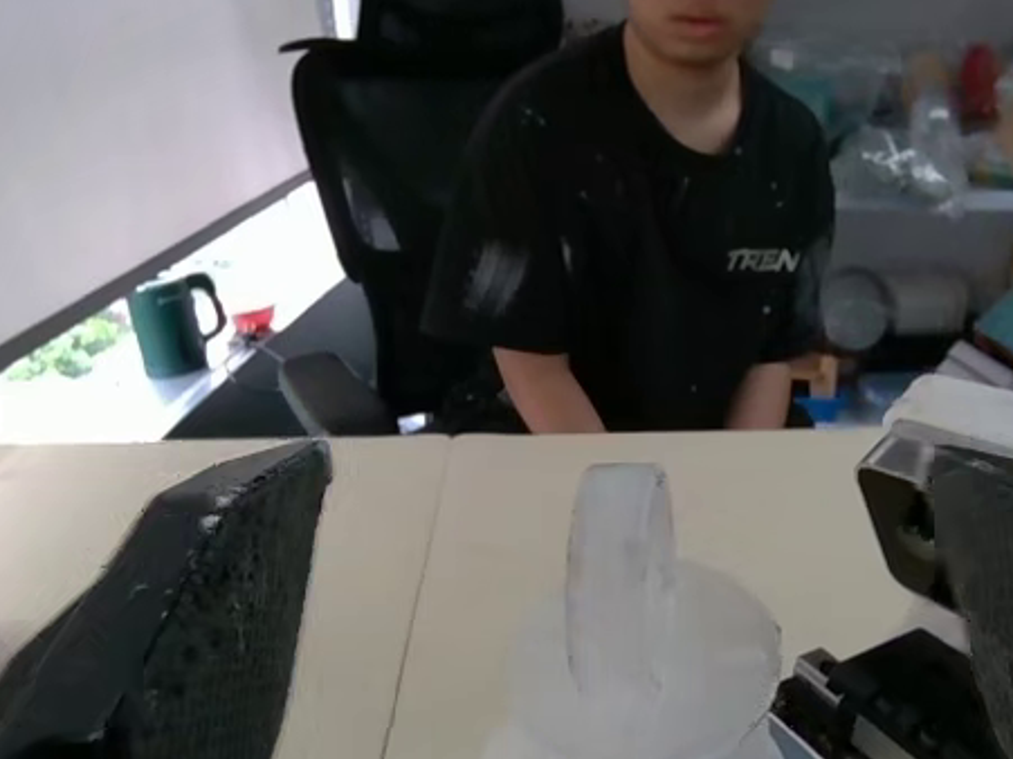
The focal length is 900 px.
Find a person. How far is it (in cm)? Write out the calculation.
Pixel: (686, 203)
Endpoints: (468, 150), (827, 150)
Apparent span = 827 - 468 = 359 px
Actual span ≈ 36.5 cm
Depth = focal length * actual span / apparent span = 900 * 36.5 / 359 = 91.5 cm
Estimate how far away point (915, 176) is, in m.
1.455
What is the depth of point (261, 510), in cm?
8.3
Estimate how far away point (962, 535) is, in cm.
9.3
